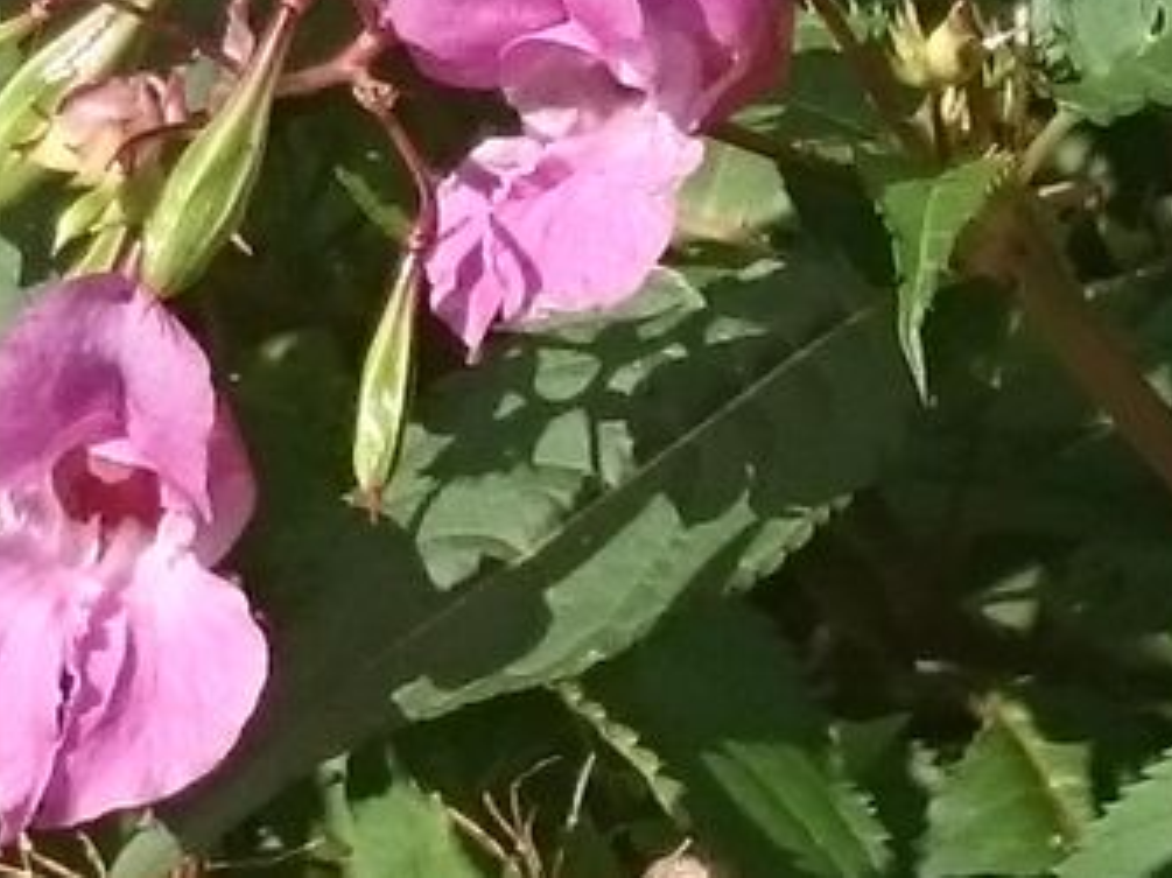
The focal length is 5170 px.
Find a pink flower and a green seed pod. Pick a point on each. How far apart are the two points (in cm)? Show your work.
Pink flower: at (85, 564), depth ≈ 35.8 cm
Green seed pod: at (218, 166), depth ≈ 33.3 cm
Difference across the image ≈ 2.9 cm
Depth difference = 35.8 − 33.3 = 2.5 cm
Distance = √(difference across the image² + depth difference²) = √(2.9² + 2.5²) = 3.8 cm
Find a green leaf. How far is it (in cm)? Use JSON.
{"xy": [554, 519], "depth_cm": 38.0}
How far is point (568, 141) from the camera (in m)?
0.344
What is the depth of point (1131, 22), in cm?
34.4
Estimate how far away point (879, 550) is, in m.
0.470
